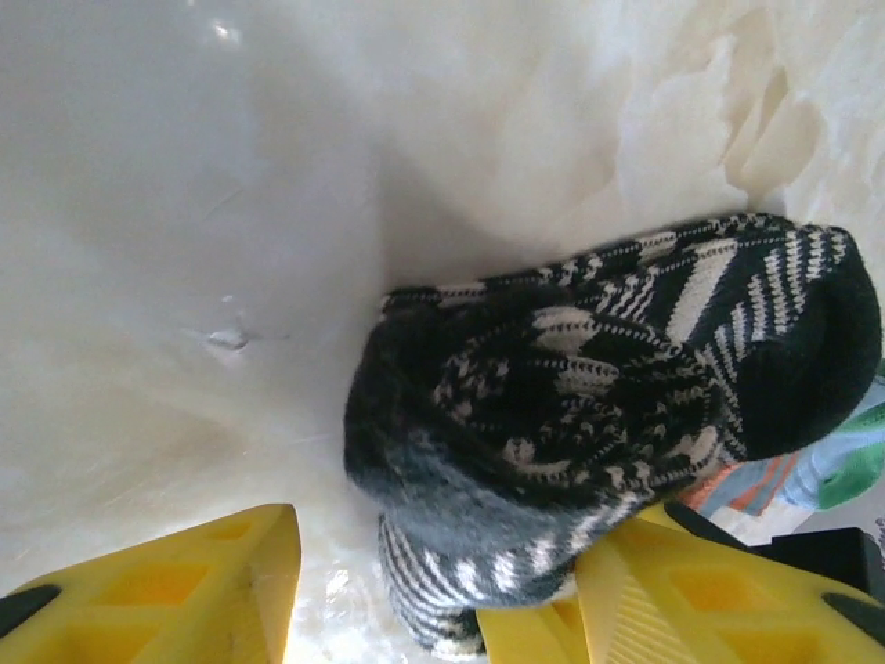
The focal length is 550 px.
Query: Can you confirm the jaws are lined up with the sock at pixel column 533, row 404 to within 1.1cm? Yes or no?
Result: no
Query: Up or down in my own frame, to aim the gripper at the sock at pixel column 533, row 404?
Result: up
